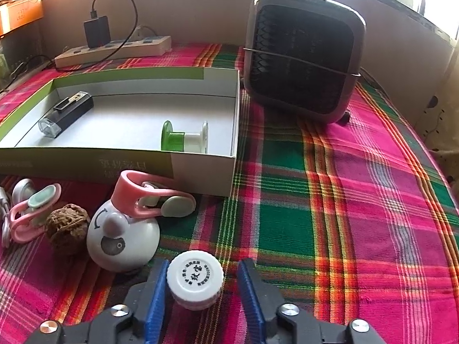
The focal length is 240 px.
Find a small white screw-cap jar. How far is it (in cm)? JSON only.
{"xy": [195, 284], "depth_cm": 10.6}
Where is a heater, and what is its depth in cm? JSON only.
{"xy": [302, 59], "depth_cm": 17.8}
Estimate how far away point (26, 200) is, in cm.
13.4
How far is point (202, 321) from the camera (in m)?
0.111
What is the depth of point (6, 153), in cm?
15.3
